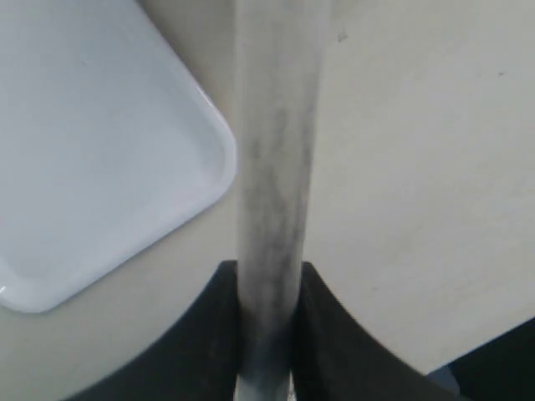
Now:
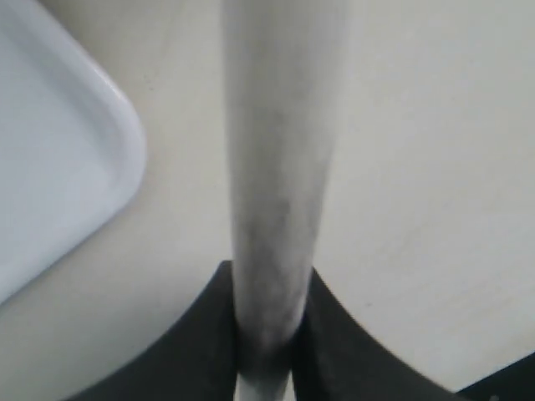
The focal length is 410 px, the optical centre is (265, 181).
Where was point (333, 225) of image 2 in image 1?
[354, 226]
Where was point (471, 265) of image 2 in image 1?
[449, 262]
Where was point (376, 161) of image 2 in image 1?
[384, 183]
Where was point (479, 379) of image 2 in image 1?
[458, 358]
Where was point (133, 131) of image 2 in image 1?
[229, 152]
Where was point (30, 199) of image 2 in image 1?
[151, 194]
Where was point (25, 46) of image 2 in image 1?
[170, 96]
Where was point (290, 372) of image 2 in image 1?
on the gripper
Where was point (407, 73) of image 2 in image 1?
[406, 127]
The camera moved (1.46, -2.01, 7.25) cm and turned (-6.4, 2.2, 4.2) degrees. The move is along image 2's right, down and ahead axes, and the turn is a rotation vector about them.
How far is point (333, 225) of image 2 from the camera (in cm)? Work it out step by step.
Match in image 1: (354, 226)
Lens distortion: small
Without the rotation = (354, 226) rotated by (6.4, -2.2, -4.2) degrees = (339, 174)
Parallax in y = 174 - 225 = -51 px
Pixels from centre = 174 - 181 = -7 px
Depth = (focal length · move down - pixels from centre · move ahead) / parallax = (410 · (-2.01) - (-7) · 7.25) / (-51) = (-824.1 - (-50.75)) / (-51) = -773.35 / (-51) = 15.2 cm
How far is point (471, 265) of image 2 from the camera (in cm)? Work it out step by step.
Match in image 1: (449, 262)
Lens distortion: small
Without the rotation = (449, 262) rotated by (6.4, -2.2, -4.2) degrees = (432, 202)
Parallax in y = 202 - 265 = -63 px
Pixels from centre = 202 - 181 = 21 px
Depth = (focal length · move down - pixels from centre · move ahead) / parallax = (410 · (-2.01) - 21 · 7.25) / (-63) = (-824.1 - 152.25) / (-63) = -976.35 / (-63) = 15.5 cm
